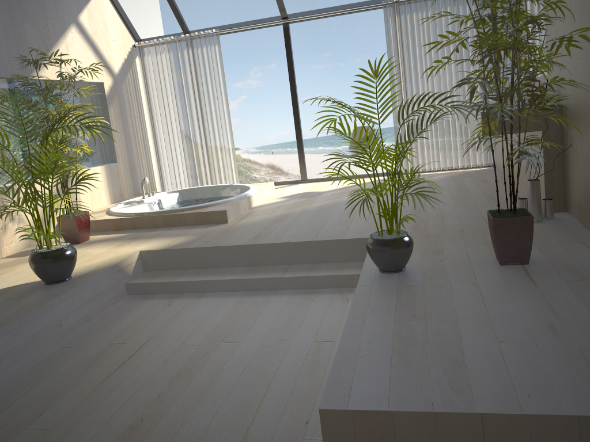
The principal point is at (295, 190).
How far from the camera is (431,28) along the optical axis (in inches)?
236

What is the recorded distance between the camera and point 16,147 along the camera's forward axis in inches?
187

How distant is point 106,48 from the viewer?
620cm

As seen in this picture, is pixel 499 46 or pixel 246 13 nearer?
pixel 499 46

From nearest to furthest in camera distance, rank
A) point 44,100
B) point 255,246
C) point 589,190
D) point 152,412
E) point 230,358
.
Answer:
point 152,412
point 230,358
point 589,190
point 255,246
point 44,100

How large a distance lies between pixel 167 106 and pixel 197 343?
4.68 metres

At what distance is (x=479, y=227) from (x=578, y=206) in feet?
2.07

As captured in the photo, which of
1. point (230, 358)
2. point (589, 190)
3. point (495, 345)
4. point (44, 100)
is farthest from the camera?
point (44, 100)

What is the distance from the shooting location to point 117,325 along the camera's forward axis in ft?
10.6

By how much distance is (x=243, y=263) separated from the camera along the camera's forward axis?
12.7 ft

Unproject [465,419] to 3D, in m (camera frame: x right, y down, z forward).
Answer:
(0.51, 0.68, 1.51)

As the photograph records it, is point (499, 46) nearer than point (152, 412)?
No

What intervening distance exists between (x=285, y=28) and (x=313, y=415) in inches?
209

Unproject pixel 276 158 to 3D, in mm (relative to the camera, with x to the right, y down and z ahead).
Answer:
(-618, -1053, 16831)

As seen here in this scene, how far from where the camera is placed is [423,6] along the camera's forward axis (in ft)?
19.5

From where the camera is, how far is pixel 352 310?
2362 millimetres

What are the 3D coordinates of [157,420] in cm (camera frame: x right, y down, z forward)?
(-57, 96, 213)

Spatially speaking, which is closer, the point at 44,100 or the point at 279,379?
the point at 279,379

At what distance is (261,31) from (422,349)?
50.7 ft

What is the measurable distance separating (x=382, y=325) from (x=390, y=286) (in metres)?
0.47

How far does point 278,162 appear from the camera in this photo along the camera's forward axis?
1686 centimetres

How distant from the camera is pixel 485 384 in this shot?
164 centimetres

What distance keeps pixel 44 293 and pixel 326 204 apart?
2.68m
